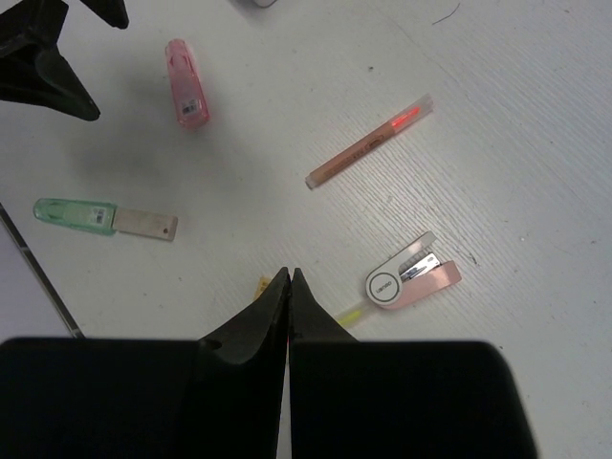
Operator: how far away is the surface at x=430, y=320 from the camera in this shot
Robot: 28.4 cm
Operator: Distance between the surface at x=407, y=23 and the surface at x=118, y=207 please
Robot: 29.7 cm
Operator: If you measured straight from the surface at x=380, y=52 to the surface at x=249, y=259 with a ruler, what would you get?
Robot: 20.8 cm
Operator: is the surface at x=381, y=23 further away than 60 cm from cam
Robot: no
Operator: What's the distance from my viewpoint to the surface at x=187, y=77?
Robot: 33.2 cm
